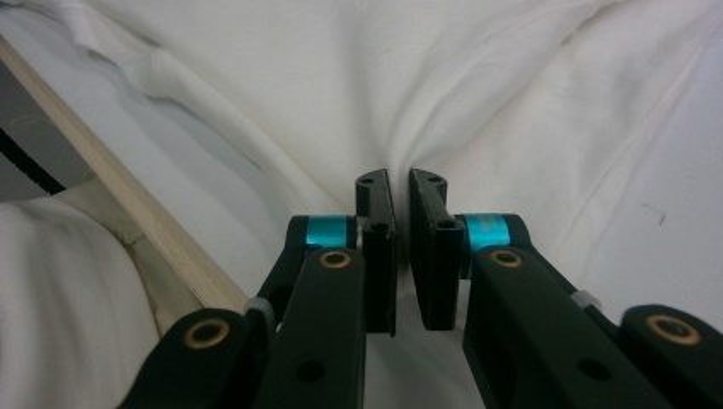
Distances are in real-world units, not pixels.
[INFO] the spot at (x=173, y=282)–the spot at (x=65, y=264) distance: 7.2 cm
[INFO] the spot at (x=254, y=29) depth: 19.9 cm
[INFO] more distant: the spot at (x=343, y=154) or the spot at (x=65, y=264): the spot at (x=65, y=264)
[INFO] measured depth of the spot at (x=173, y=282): 23.4 cm
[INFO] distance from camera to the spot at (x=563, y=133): 13.9 cm
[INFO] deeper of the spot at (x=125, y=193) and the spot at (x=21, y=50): the spot at (x=21, y=50)
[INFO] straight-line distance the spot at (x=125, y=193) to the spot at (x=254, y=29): 10.9 cm
